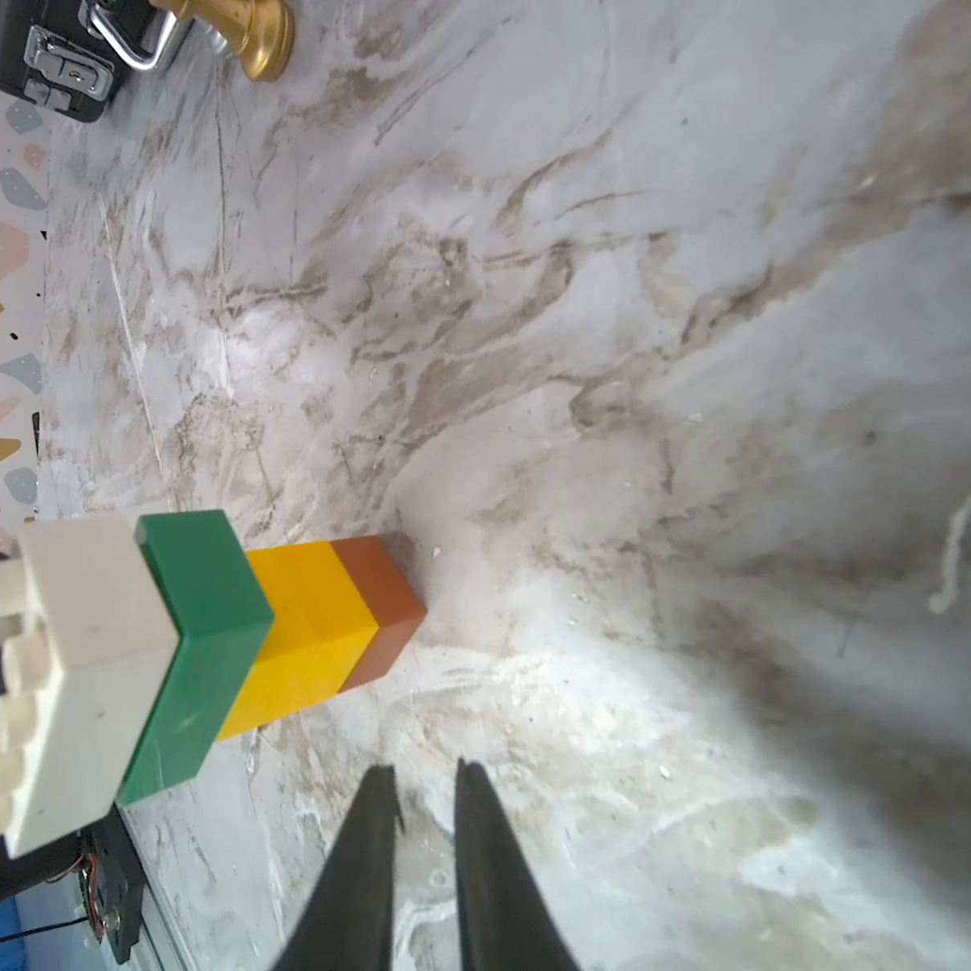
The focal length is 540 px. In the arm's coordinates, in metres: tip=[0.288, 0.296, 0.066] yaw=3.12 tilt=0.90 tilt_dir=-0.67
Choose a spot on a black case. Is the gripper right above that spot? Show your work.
Black case: pixel (3, 58)
Where the gripper would land: (577, 713)
Error right in the image ≈ -0.309 m
Error up in the image ≈ 0.275 m
Image right, in the arm's axes = (cos(yaw), sin(yaw)) = (cos(3.12), sin(3.12)) = (-1.000, 0.022)
Image up, in the arm's axes = (-sin(yaw), cos(yaw)) = (-0.022, -1.000)
Move = error right × image right + error up × image up = -0.309 × (-1.000, 0.022) + 0.275 × (-0.022, -1.000) = (0.303, -0.282) m
Target = tip + move = (0.288, 0.296) + (0.303, -0.282) = (0.591, 0.014) m
Distance to move = √(0.303² + (-0.282)²) = 0.414 m
Lined up (within 0.02 m)? 0.414 ≥ 0.02, so no
